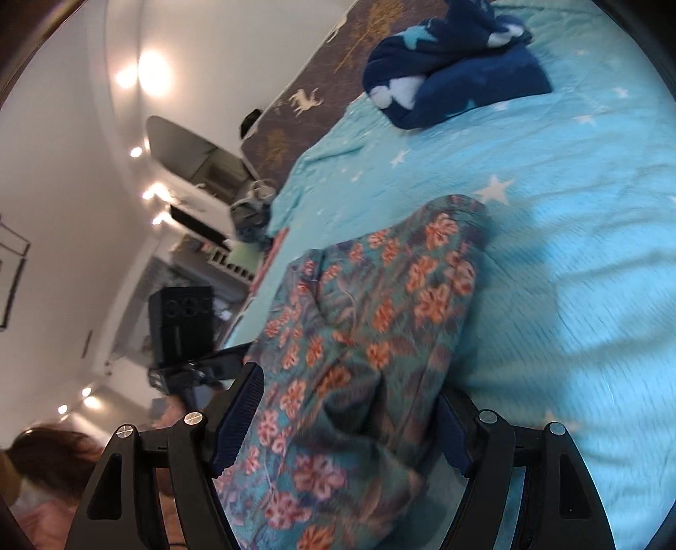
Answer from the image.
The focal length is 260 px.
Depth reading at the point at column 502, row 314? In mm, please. approx. 94 mm
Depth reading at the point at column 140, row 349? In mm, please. approx. 3522 mm
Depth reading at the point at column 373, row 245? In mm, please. approx. 181 mm
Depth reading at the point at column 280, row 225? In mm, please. approx. 1159 mm
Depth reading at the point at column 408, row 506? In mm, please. approx. 64 mm
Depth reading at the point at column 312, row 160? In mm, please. approx. 960 mm
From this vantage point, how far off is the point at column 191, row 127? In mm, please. approx. 1553 mm
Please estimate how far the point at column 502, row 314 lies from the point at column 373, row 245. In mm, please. approx. 107 mm
